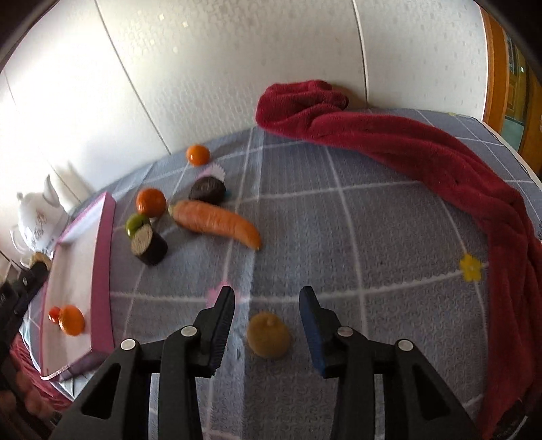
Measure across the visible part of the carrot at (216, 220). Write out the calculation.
Real span ≈ 2.4 cm
Edges: (212, 234), (220, 208)
Span in pixels = √((220 - 212)² + (234 - 208)²) = 27 px
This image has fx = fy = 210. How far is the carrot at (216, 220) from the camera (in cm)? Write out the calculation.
Depth = focal length · real span / span in pixels = 210 · 2.4 / 27 = 18.7 cm
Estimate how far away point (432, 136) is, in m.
0.143
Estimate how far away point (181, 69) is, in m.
0.237
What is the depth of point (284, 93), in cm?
22.2
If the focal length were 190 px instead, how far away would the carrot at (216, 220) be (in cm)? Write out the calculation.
Depth = focal length · real span / span in pixels = 190 · 2.4 / 27 = 16.9 cm
